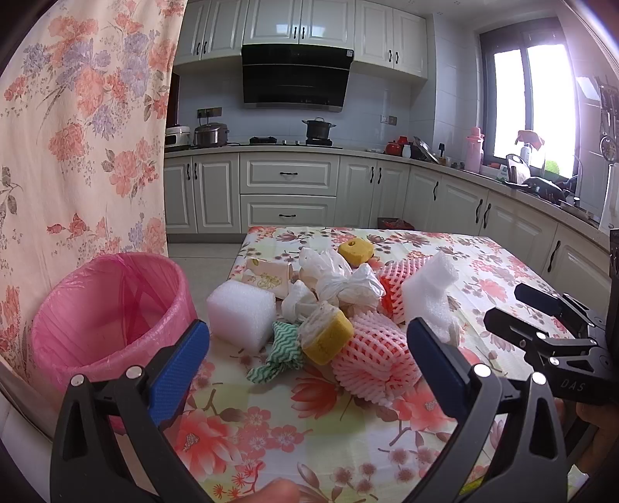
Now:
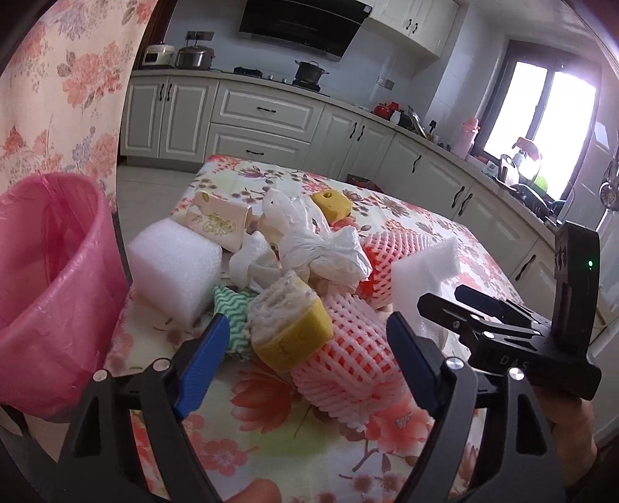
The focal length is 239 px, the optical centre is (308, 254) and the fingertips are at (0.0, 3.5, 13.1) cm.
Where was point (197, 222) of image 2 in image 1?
[252, 281]
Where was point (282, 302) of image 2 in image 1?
[318, 319]
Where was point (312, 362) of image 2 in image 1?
[345, 356]
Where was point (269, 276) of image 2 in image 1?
[311, 310]
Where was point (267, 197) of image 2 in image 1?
[301, 255]
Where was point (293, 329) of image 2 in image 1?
[325, 332]
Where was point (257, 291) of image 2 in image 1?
[303, 320]
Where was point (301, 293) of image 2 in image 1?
[329, 310]
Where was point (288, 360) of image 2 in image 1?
[325, 354]
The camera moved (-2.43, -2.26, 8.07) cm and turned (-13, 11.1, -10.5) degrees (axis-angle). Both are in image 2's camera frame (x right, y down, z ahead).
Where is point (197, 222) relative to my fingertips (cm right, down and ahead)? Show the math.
Match in image 1: (252, 281)
Lens distortion: too large to triangulate
Depth: about 24.5 cm
Right of the camera: about -12.4 cm
Down from the camera: about -3.6 cm
Offset = (right, down, depth) - fingertips = (-12.4, -3.6, 24.5) - (0.0, 3.5, 13.1) = (-12.4, -7.1, 11.4) cm
Between the fingers? no
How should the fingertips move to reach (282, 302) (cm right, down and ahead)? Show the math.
Match in image 1: (318, 319)
Lens distortion: small
Without the rotation = (318, 319) rotated by (13, -11.1, 10.5) degrees = (265, 260)
Parallax in y = 260 - 302 = -42 px
Pixels from centre = 260 - 254 = 6 px
Depth = (focal length * move down - pixels from centre * move ahead) / parallax = (239 * (-2.26) - 6 * 8.07) / (-42) = (-540.14 - 48.42) / (-42) = -588.56 / (-42) = 14.0 cm
Right of the camera = (x - centre x) * depth / focal length = (282 - 308) * 14.0 / 239 = -1.5 cm
Down from the camera = (y - centre y) * depth / focal length = (302 - 254) * 14.0 / 239 = 2.8 cm
Offset = (right, down, depth) - fingertips = (-1.5, 2.8, 14.0) - (0.0, 3.5, 13.1) = (-1.5, -0.7, 0.9) cm
Between the fingers? maybe
